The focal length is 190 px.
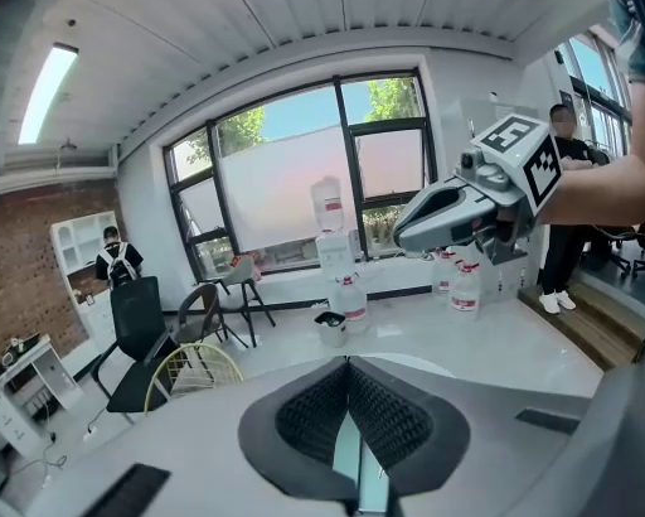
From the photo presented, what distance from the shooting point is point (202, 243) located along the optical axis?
120.23 inches

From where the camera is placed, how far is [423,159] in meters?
2.14

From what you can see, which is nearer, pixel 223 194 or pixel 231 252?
pixel 223 194

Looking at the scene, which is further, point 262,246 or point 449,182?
point 262,246

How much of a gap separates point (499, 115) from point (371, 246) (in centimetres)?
216.3

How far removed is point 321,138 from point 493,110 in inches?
77.71

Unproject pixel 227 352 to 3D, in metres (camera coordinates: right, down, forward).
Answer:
(-1.077, 1.028, 1.914)

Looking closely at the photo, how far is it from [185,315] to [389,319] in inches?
84.62

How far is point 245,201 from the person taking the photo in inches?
105.74

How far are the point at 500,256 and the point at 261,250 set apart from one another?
2957 mm

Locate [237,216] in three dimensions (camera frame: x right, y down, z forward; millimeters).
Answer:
(-1286, -633, 2774)

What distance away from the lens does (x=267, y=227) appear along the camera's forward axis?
2747 millimetres

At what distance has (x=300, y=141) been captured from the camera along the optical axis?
2.32 metres

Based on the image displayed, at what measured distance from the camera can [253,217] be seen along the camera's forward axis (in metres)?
2.74

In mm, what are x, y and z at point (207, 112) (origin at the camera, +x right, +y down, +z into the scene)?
(-1676, -2032, 2151)

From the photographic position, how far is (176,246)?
286.4 centimetres

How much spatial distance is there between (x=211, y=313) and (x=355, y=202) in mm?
2017

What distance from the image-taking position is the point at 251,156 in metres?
2.49

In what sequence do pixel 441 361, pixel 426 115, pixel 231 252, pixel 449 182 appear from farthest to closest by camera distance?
1. pixel 231 252
2. pixel 426 115
3. pixel 441 361
4. pixel 449 182

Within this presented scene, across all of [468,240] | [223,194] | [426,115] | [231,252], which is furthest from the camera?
[231,252]

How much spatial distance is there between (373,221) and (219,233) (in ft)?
7.66

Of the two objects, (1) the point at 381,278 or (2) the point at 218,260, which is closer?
(1) the point at 381,278

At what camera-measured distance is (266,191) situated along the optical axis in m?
2.59
